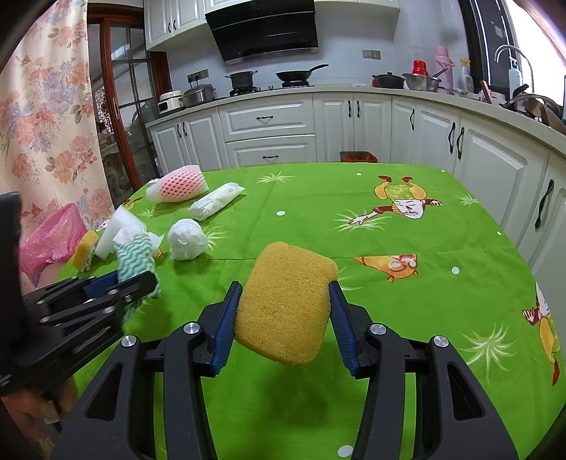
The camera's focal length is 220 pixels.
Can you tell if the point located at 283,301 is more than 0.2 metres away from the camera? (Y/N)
N

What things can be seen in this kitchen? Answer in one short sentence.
There is a table with a green cover, a brown faceted object, some crumpled white items, a pink bag, a floral curtain, white cabinets, a counter with pots and pans, and a black range hood.

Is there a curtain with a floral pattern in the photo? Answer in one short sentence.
Yes, there is a curtain with a floral pattern on the left.

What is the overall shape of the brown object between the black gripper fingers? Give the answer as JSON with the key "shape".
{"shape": "rounded with flat facets"}

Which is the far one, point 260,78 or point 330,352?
point 260,78

